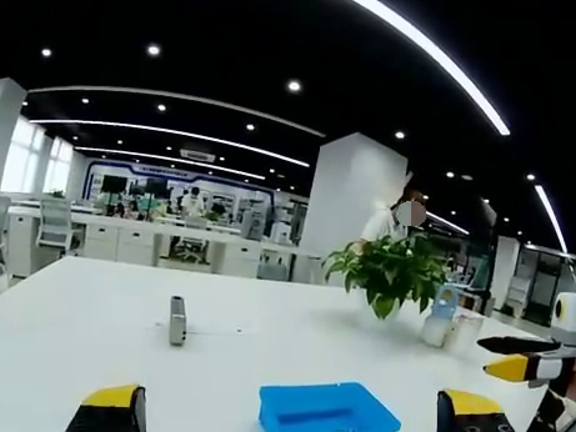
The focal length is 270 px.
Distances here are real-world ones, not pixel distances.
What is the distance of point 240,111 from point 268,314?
3.755m

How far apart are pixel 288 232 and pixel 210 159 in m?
2.980

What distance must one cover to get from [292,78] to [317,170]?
5.475 ft

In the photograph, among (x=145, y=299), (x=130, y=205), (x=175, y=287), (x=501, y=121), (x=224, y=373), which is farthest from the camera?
(x=130, y=205)

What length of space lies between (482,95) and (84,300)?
2.549 metres

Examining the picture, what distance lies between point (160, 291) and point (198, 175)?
5399 millimetres

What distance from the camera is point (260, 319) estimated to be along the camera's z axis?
695mm

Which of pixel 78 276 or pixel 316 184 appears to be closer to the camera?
pixel 78 276

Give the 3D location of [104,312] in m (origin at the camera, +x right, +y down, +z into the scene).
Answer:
(-0.436, 0.203, 0.478)

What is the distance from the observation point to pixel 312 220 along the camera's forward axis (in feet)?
12.854

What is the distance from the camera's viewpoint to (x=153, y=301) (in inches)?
24.93

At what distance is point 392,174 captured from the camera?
3.475 m

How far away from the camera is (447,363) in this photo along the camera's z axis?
1.763 feet

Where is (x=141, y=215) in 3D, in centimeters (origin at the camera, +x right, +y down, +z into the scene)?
(-318.4, -13.4, 514.9)

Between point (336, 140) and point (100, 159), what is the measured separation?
5.585 m

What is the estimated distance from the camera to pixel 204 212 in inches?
221.49

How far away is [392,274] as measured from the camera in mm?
666

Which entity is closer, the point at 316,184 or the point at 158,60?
the point at 158,60

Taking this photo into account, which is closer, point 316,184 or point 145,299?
point 145,299

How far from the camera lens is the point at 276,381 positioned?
39.2cm

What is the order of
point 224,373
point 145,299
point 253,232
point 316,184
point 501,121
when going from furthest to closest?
point 316,184 > point 253,232 > point 501,121 > point 145,299 > point 224,373

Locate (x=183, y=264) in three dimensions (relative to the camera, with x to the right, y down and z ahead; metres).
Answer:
(-1.943, 0.831, 4.534)

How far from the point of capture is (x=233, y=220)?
19.167 feet
